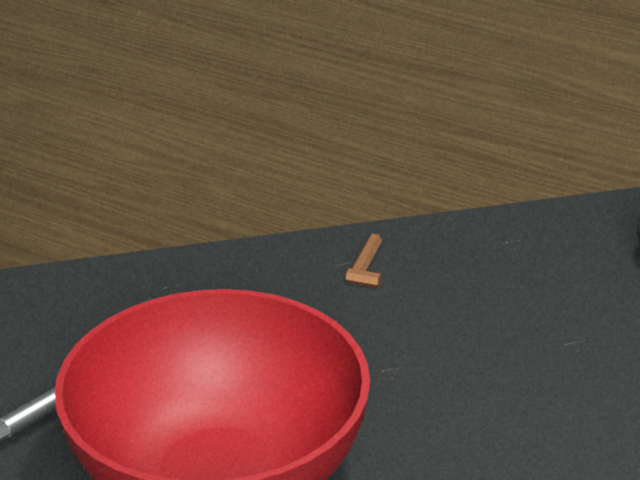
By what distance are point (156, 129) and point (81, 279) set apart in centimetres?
267.4

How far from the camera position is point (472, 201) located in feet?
10.294

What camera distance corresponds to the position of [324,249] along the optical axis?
2.558 feet

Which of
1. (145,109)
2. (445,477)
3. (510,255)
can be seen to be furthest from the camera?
(145,109)

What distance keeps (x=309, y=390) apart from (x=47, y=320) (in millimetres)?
151

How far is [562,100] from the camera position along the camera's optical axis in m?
3.508

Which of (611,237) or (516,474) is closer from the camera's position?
(516,474)

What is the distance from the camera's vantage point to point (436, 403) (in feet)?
2.213

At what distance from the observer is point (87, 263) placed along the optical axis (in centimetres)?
77.1

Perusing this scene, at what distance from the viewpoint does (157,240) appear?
3023mm

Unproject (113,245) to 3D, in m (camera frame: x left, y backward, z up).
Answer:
(0.411, -3.009, -0.011)

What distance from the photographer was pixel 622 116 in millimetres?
3441

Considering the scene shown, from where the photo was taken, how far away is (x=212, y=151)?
332.1cm

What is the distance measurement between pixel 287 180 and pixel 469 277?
97.08 inches

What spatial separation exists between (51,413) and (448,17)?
130.65 inches

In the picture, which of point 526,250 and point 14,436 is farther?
point 526,250

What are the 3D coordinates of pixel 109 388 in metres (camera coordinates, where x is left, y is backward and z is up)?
(0.090, -0.644, -0.063)

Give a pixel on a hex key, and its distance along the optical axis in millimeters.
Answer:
[363,263], 758 millimeters
